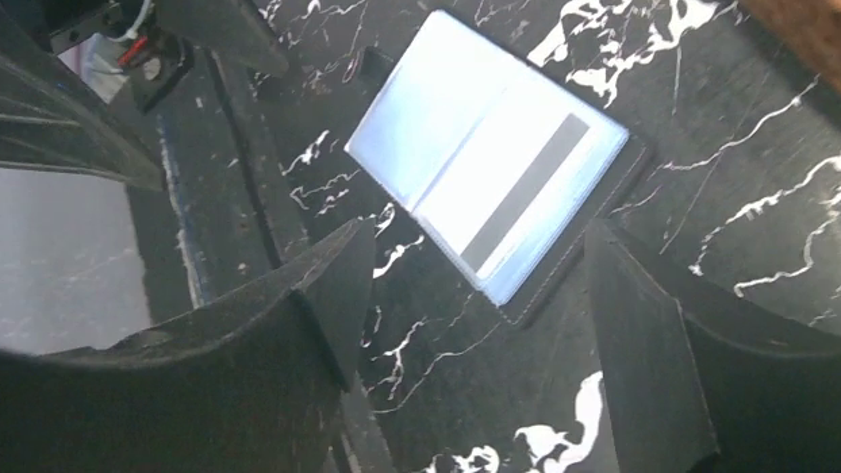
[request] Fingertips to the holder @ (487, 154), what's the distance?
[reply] 0.14 meters
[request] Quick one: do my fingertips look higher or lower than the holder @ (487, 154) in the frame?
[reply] lower
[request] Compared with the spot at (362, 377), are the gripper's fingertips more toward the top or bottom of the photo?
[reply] top
